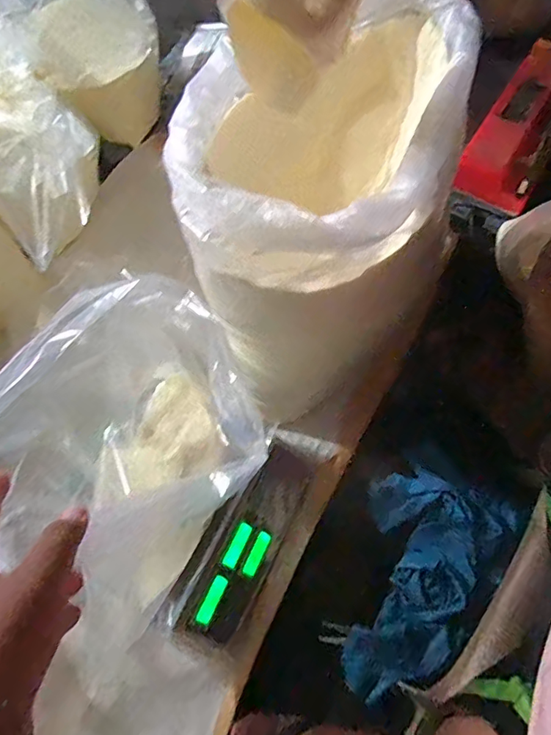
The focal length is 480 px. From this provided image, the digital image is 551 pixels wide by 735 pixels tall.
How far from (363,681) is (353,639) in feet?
0.153

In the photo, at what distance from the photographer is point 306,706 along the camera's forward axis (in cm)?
65.8

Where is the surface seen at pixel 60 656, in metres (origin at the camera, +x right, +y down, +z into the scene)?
(-0.284, 0.381, 0.717)

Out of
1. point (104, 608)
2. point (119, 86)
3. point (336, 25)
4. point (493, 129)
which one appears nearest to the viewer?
point (336, 25)

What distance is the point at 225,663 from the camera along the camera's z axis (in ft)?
2.215

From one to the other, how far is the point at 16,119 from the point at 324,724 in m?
1.051

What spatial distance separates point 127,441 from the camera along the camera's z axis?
661 millimetres

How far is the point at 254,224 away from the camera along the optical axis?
401 millimetres

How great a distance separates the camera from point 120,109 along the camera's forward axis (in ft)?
3.324

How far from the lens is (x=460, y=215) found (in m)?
0.894

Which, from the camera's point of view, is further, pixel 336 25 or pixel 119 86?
pixel 119 86

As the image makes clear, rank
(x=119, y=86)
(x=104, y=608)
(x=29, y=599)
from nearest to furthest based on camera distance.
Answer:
(x=29, y=599), (x=104, y=608), (x=119, y=86)

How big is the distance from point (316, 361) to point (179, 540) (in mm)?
301

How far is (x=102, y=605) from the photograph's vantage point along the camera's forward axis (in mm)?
590

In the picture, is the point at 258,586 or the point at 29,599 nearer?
the point at 29,599

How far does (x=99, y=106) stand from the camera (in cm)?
98.9

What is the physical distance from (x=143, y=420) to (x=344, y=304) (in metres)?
0.334

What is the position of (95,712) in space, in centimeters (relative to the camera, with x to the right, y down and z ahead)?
(-22.6, 43.4, 68.6)

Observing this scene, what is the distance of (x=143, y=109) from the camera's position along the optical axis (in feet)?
3.431

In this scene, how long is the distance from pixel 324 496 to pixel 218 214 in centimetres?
48.4

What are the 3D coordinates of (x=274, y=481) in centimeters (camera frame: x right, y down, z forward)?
(0.0, 16.3, 73.0)

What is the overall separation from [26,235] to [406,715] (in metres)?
0.859

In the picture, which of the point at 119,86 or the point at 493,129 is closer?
the point at 493,129
